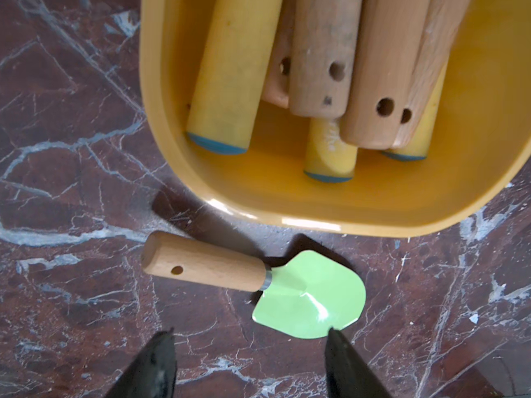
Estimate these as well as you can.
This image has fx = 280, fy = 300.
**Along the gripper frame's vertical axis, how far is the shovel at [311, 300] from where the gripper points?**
Down by 8.5 cm.

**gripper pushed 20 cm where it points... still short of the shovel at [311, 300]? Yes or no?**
No.

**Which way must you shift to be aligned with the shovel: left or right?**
Right.

